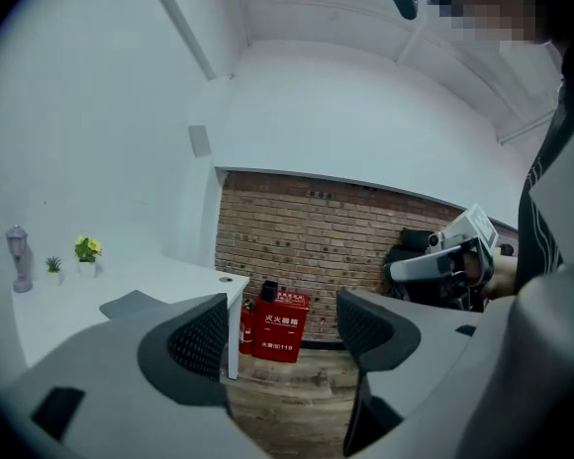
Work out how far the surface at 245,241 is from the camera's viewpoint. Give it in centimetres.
Approximately 111.4 cm.
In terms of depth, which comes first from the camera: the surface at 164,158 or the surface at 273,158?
The surface at 164,158.
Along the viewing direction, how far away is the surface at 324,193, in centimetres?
Approximately 108.9 cm.
